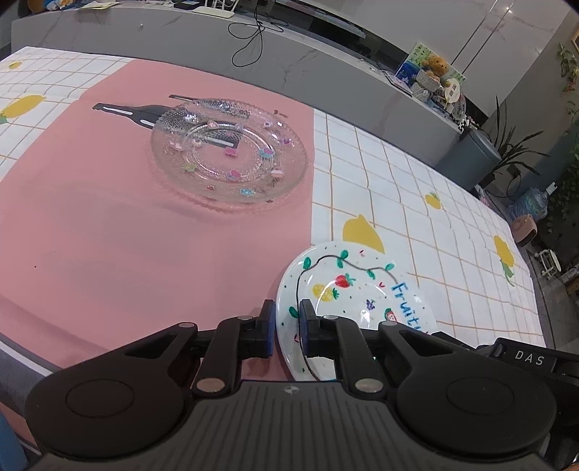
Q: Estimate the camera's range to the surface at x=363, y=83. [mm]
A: 1077 mm
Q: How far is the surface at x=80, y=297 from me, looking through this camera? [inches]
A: 4.8 in
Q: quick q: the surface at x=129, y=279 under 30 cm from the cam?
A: yes
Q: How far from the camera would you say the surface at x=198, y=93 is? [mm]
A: 275 mm
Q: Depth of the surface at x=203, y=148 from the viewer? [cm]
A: 22.3 cm
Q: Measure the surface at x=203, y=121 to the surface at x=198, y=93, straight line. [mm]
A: 73 mm
